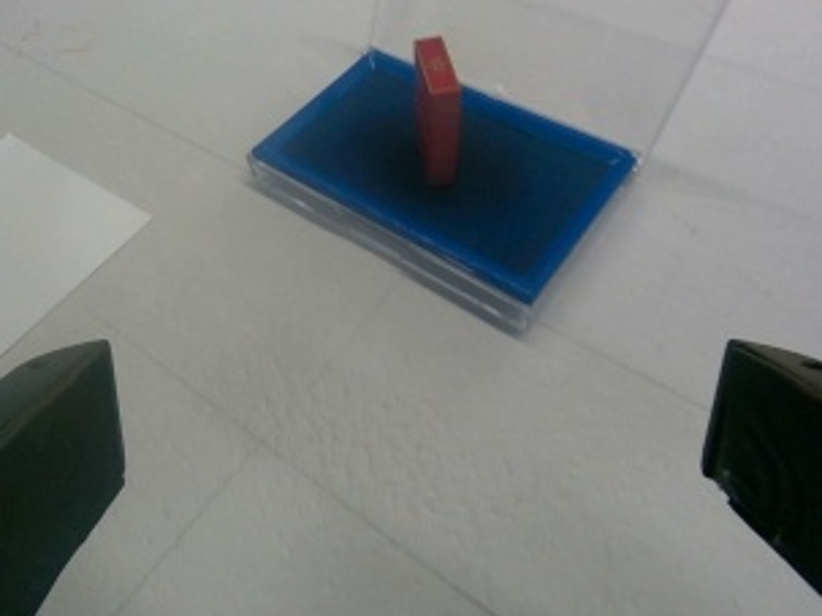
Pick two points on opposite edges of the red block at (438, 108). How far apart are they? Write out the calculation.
Physical size ≈ 5.1 cm
Endpoints: (438, 36), (438, 183)
Size in the image = 183 - 36 = 147 px
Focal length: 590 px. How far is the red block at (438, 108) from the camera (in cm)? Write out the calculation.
Depth = focal length * physical size / size in the image = 590 * 5.1 / 147 = 20.5 cm
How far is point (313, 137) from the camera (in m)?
0.25
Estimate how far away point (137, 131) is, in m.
0.29
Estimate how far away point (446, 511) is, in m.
0.18
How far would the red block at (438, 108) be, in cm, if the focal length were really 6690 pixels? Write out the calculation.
Depth = focal length * physical size / size in the image = 6690 * 5.1 / 147 = 232.1 cm
